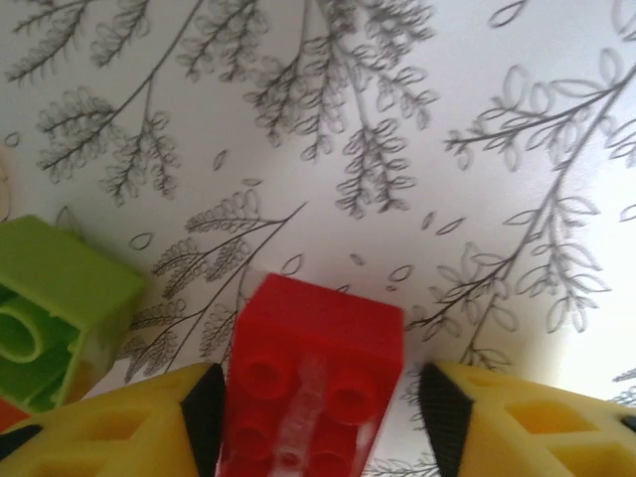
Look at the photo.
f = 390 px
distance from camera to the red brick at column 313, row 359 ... 7.1 cm
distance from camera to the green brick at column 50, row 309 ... 7.1 cm
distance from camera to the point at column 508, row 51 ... 6.5 cm
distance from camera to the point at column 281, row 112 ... 7.5 cm
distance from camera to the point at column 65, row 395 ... 8.0 cm
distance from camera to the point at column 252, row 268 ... 8.8 cm
